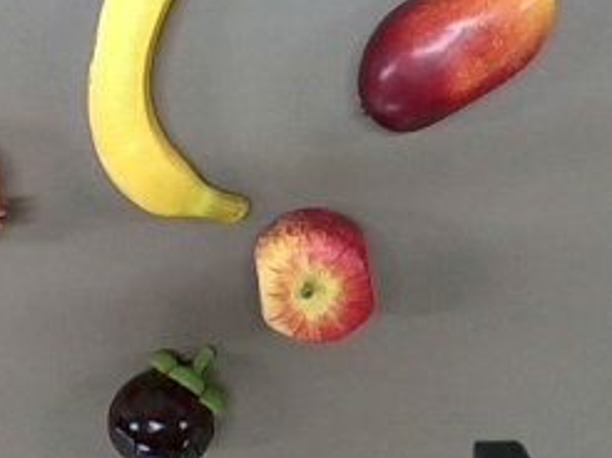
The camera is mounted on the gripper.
Query: Sliding a ruler held flat across the picture from its bottom edge upward, which of the banana or the apple does the ruler reach first?
Result: the apple
Query: Suppose I rotate this shot 90° counterclockwise to make it portrait. Will the apple sit higher or lower in the frame than the banana?
Result: higher
Query: If the apple shifted slightly right in the frame, would the horizontal distance between the apple and the banana shrink?
Result: no
